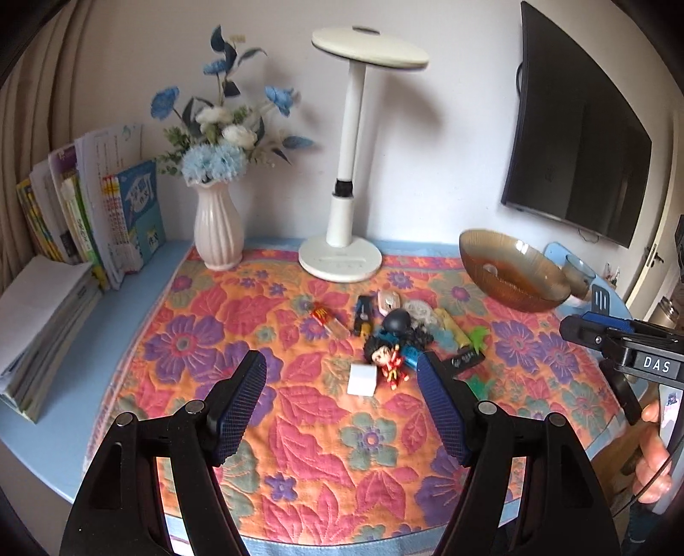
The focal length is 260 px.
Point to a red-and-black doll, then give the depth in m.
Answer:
[387,359], 0.290 m

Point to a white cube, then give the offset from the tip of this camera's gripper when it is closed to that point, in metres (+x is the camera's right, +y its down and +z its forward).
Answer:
[363, 378], offset (0.026, 0.062, 0.131)

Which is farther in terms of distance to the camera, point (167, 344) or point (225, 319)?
point (225, 319)

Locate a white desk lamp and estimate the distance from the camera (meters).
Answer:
(342,261), 0.471 meters

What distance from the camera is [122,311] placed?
334mm

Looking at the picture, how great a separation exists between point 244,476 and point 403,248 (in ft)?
1.665

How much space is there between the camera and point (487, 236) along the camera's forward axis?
1.766 feet

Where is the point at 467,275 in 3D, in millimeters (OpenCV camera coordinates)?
(267, -21, 501)

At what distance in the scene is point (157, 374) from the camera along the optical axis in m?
0.245

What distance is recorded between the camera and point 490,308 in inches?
16.48

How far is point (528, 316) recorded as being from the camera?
40.8 centimetres

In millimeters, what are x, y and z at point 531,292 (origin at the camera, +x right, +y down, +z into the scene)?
(423, 15, 468)

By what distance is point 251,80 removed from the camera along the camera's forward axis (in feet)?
1.225

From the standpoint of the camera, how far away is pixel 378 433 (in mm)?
233

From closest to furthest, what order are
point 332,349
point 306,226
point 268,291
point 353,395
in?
point 353,395
point 332,349
point 268,291
point 306,226

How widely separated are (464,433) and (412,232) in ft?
1.958

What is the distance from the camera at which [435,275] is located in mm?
490

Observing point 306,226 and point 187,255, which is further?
point 306,226

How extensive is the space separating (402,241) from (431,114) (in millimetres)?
312

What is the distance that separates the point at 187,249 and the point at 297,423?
40.9 cm
